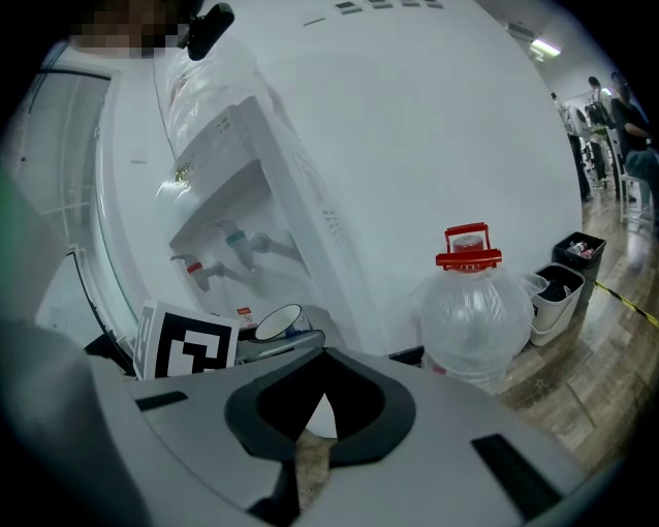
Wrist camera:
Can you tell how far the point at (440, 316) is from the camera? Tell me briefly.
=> 26.6 cm, roughly.
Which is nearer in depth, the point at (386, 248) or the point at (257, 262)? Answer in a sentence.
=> Pretty sure it's the point at (257, 262).
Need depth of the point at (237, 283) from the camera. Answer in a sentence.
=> The depth is 24.5 cm.
